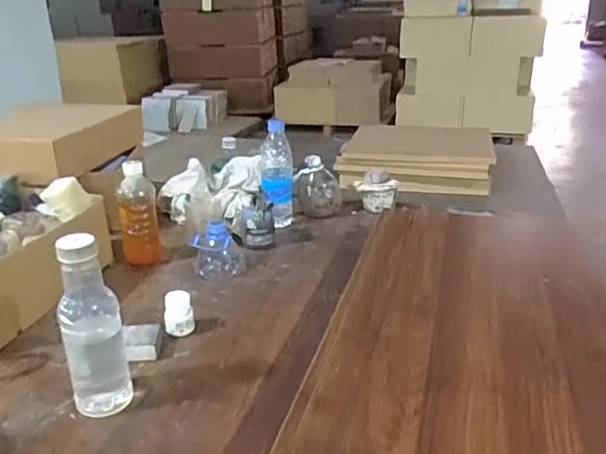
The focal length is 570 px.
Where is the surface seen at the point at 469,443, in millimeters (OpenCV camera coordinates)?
(150, 196, 517)

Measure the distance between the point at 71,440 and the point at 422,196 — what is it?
5.337 ft

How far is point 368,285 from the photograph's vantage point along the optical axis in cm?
75.5

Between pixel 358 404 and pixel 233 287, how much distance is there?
0.388m

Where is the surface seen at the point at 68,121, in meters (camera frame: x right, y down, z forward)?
(-0.527, -0.239, 1.288)

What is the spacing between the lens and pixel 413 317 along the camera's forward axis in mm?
712

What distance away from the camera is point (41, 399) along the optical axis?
66.9 cm

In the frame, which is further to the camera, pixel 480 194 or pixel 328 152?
pixel 328 152

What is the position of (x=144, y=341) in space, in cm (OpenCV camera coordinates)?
(-20.3, 14.7, 73.3)

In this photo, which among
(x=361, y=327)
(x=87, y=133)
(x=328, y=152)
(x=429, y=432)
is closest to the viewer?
(x=429, y=432)

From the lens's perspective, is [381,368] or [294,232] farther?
[294,232]

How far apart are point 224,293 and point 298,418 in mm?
371

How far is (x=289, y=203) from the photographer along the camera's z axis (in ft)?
3.720

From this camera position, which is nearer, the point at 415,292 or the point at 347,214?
the point at 415,292

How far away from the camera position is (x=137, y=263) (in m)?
0.977

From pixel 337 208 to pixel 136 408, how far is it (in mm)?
637

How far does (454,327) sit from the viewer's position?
687 millimetres

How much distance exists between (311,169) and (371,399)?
2.118 feet

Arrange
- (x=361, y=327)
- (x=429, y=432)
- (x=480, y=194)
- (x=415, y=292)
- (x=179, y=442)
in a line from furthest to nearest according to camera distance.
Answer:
(x=480, y=194) > (x=415, y=292) > (x=361, y=327) > (x=179, y=442) > (x=429, y=432)

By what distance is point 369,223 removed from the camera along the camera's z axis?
3.842ft

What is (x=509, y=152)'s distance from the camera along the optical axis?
206.9 cm

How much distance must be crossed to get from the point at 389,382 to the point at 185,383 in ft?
0.832

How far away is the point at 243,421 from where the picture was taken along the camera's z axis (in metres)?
0.641
